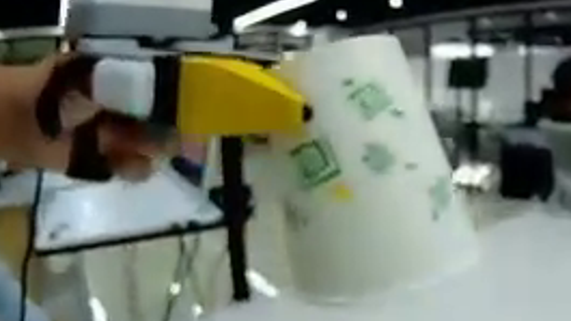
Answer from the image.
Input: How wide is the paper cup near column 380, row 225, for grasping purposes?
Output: 5.6 cm
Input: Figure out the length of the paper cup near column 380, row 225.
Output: 8.1 cm
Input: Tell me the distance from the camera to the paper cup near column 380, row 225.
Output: 14.1 cm
